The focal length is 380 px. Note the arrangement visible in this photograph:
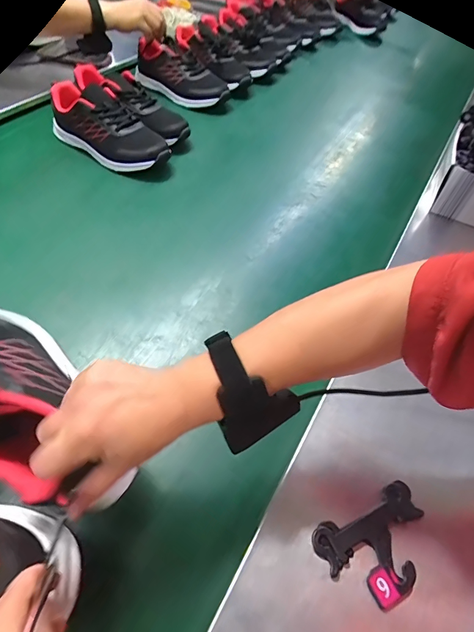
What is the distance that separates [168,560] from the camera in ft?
1.18

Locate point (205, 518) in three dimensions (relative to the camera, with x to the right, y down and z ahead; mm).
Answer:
(-31, 199, 376)

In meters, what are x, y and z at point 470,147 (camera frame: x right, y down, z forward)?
(0.387, -0.279, 0.633)

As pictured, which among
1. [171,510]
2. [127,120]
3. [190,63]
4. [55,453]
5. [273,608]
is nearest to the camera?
[55,453]

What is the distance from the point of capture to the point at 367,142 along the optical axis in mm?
978

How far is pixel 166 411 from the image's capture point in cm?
27.3

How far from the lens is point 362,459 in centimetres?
39.8

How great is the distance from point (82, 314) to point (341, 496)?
383mm

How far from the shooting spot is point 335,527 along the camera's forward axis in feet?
1.13

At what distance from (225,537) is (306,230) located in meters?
0.47

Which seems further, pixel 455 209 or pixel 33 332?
pixel 455 209

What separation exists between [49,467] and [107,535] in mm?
138

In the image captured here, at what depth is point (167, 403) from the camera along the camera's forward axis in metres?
0.27

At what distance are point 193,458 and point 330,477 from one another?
0.459ft

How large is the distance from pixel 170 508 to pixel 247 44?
1198 millimetres

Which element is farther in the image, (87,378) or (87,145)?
(87,145)

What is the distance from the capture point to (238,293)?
540 mm

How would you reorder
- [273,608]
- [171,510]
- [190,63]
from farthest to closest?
[190,63], [171,510], [273,608]

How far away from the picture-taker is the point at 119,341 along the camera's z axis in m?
0.48

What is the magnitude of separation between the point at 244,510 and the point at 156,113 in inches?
29.10

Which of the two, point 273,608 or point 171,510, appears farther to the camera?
point 171,510

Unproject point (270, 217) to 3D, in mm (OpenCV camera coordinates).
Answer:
(63, -183, 708)

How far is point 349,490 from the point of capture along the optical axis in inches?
15.06
